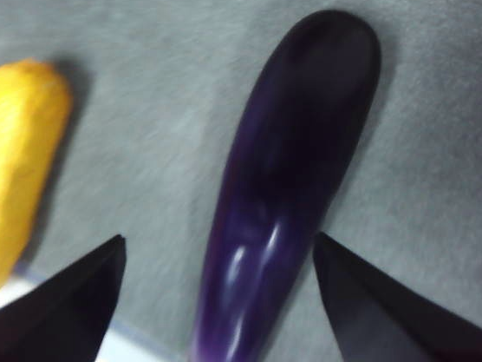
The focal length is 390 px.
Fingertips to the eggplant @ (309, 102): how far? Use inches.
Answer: Around 2.9 inches, I'd say.
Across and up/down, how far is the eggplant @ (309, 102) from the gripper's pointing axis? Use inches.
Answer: Move 1.4 inches right and 1.3 inches up.
